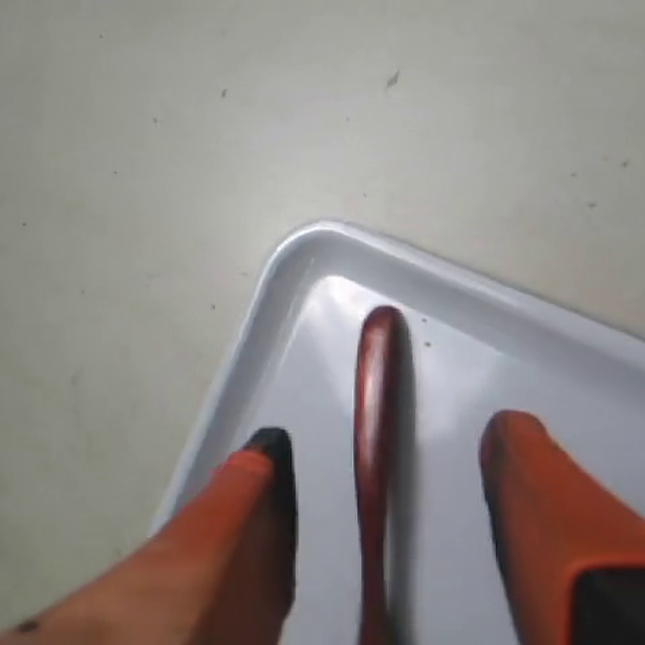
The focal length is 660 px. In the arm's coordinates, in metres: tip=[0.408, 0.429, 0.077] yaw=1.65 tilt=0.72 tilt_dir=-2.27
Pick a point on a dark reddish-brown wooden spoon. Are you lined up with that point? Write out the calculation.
Dark reddish-brown wooden spoon: at (376, 389)
Going straight down, the gripper lands at: (540, 444)
Offset right in the image ≈ -0.047 m
Offset up in the image ≈ 0.015 m
Image right, in the arm's axes = (cos(yaw), sin(yaw)) = (cos(1.65), sin(1.65)) = (-0.079, 0.997)
Image up, in the arm's axes = (-sin(yaw), cos(yaw)) = (-0.997, -0.079)
Move = offset right × image right + offset up × image up = -0.047 × (-0.079, 0.997) + 0.015 × (-0.997, -0.079) = (-0.011, -0.048) m
Target = tip + move = (0.408, 0.429) + (-0.011, -0.048) = (0.397, 0.381) m
Length of the move = √((-0.011)² + (-0.048)²) = 0.049 m
Lined up (within 0.02 m)? 0.049 ≥ 0.02, so no
